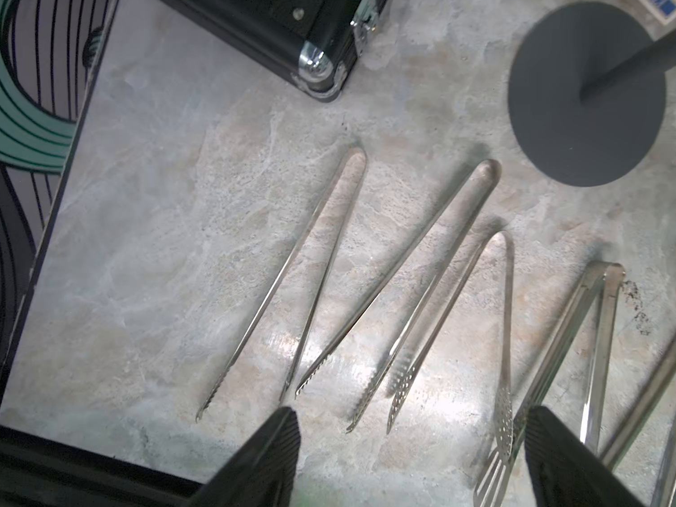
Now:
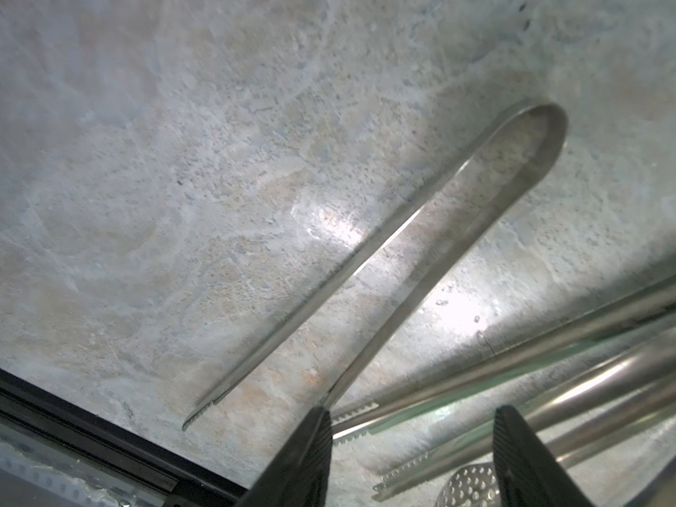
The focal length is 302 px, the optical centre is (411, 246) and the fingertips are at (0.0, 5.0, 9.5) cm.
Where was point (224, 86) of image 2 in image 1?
[228, 177]
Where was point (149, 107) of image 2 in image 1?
[189, 195]
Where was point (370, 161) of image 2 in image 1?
[298, 192]
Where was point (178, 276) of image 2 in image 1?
[198, 289]
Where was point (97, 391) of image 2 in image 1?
[120, 424]
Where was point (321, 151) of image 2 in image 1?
[275, 194]
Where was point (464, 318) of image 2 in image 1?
[365, 262]
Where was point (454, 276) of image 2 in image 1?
[352, 238]
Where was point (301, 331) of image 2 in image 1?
[276, 304]
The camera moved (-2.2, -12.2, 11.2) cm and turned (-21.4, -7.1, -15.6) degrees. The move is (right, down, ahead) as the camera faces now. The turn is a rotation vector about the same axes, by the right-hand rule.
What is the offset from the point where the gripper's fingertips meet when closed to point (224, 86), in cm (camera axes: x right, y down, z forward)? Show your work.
Same point in image 1: (228, 177)
Lens distortion: small
Without the rotation = (228, 177) rotated by (21.4, 7.1, 15.6) degrees = (289, -1)
Disparity in y = -1 - 86 = -87 px
Pixels from centre = -1 - 246 = -247 px
Depth = (focal length * move down - pixels from centre * move ahead) / disparity = (302 * (-12.2) - (-247) * 11.2) / (-87) = (-3684.4 - (-2766.4)) / (-87) = -918 / (-87) = 10.6 cm
Right of the camera: about -6.6 cm
Down from the camera: about -5.2 cm
Offset = (right, down, depth) - fingertips = (-6.6, -5.2, 10.6) - (0.0, 5.0, 9.5) = (-6.6, -10.2, 1.1) cm
Would closing now pinch that exact spot? no
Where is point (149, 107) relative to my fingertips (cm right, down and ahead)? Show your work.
Same point in image 1: (189, 195)
Lens distortion: small
Without the rotation = (189, 195) rotated by (21.4, 7.1, 15.6) degrees = (248, 13)
Disparity in x = 248 - 149 = 99 px
Pixels from centre = 248 - 411 = -163 px
Depth = (focal length * move right - pixels from centre * move ahead) / disparity = (302 * (-2.2) - (-163) * 11.2) / 99 = (-664.4 - (-1825.6)) / 99 = 1161.2 / 99 = 11.7 cm
Right of the camera: about -10.2 cm
Down from the camera: about -5.1 cm
Offset = (right, down, depth) - fingertips = (-10.2, -5.1, 11.7) - (0.0, 5.0, 9.5) = (-10.2, -10.1, 2.2) cm
Would closing now pinch that exact spot? no
